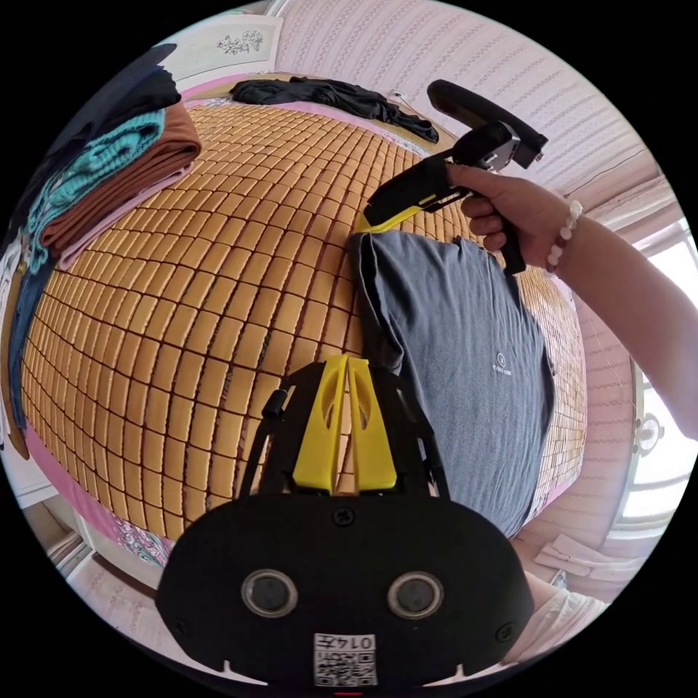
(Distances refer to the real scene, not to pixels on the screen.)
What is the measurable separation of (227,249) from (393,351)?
23.1 centimetres

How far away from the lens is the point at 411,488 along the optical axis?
5.7cm

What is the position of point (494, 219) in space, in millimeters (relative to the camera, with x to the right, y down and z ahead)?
(136, -129, 141)

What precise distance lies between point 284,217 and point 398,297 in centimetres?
19.1

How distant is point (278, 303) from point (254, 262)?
0.062 meters

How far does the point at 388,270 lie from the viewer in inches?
10.55

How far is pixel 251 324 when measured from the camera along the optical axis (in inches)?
7.66

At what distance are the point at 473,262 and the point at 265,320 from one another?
0.425 meters

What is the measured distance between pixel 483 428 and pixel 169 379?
437mm

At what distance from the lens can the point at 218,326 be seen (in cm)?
18.3

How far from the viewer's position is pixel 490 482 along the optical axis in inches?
11.03

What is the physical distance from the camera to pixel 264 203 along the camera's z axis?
224 mm

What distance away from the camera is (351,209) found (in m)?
0.273

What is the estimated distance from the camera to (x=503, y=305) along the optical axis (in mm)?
388

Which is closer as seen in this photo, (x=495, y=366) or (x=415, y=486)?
(x=415, y=486)

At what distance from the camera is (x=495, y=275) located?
1.306ft

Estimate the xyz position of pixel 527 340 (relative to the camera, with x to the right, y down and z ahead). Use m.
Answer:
(0.452, -0.039, 0.409)

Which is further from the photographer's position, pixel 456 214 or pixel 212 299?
pixel 456 214

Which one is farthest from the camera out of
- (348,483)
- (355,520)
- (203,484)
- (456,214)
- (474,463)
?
(456,214)

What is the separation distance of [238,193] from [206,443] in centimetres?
32.6

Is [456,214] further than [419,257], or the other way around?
[456,214]

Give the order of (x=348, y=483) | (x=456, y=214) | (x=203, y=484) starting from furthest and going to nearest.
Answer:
1. (x=456, y=214)
2. (x=348, y=483)
3. (x=203, y=484)

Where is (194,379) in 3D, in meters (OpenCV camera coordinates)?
(-0.153, 0.023, 0.164)
